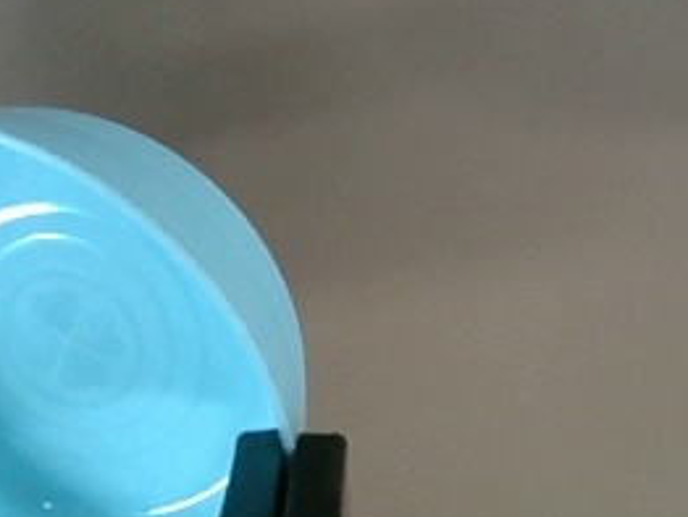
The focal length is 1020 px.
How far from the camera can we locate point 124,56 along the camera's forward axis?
34.2 centimetres

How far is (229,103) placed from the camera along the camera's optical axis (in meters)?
0.35

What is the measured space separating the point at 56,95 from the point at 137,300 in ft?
0.56

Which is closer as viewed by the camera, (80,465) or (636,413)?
(80,465)

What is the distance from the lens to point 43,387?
21.8cm

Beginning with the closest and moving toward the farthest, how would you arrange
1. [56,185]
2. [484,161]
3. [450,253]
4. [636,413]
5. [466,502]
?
1. [56,185]
2. [484,161]
3. [450,253]
4. [636,413]
5. [466,502]

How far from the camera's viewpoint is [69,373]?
216mm

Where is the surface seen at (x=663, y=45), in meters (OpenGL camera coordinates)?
(0.100, 0.067, -0.312)

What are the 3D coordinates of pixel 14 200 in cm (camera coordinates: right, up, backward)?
(-6.6, 1.2, -20.5)

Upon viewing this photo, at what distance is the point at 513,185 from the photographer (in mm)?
355

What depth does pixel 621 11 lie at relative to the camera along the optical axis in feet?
1.00

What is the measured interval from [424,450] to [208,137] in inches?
6.78

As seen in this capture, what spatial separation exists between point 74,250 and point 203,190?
4.8cm

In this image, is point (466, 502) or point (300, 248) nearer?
point (300, 248)

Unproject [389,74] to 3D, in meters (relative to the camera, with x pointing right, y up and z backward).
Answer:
(0.015, 0.061, -0.333)

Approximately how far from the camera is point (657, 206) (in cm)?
35.3

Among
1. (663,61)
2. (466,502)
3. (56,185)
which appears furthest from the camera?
(466,502)

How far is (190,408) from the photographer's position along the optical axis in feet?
0.71

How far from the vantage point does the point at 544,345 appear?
15.79 inches

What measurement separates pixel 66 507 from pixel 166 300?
0.170ft

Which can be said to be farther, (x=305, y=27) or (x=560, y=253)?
(x=560, y=253)

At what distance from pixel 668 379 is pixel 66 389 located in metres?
0.26

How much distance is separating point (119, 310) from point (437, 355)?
220 mm
